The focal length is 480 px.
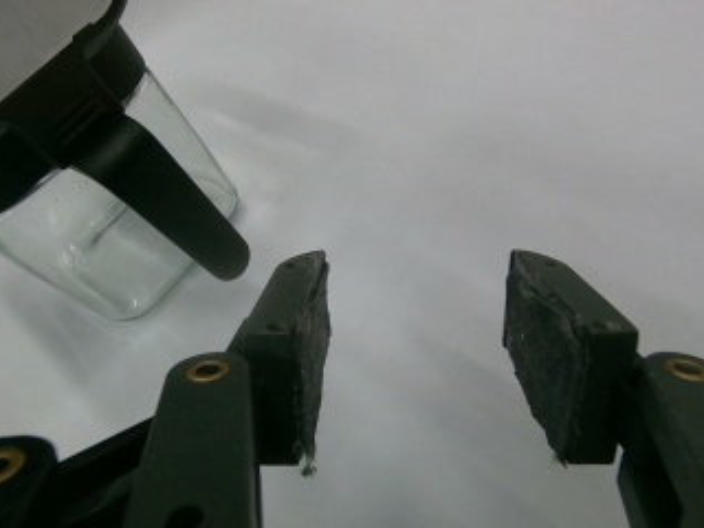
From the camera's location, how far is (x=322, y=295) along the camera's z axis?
0.097m

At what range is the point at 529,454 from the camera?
123 millimetres

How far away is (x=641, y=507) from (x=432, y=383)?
0.081 m

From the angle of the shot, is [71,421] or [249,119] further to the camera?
[249,119]

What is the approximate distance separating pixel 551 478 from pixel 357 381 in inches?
2.37

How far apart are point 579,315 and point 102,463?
0.233 ft

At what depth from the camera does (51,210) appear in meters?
0.139

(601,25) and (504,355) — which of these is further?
(601,25)

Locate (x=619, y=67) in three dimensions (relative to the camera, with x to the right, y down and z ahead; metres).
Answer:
(0.109, -0.080, 0.187)

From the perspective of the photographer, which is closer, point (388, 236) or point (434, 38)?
point (388, 236)

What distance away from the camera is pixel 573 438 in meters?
0.073

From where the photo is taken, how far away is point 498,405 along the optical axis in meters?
0.132

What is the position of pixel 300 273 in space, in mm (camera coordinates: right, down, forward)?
(-10, 2, 93)

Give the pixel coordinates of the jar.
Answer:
[102, 254]

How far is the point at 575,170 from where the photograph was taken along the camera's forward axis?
16.6 cm

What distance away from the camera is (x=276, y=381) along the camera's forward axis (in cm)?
7.3

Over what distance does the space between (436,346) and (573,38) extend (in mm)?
154

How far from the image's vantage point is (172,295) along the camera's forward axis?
0.620ft
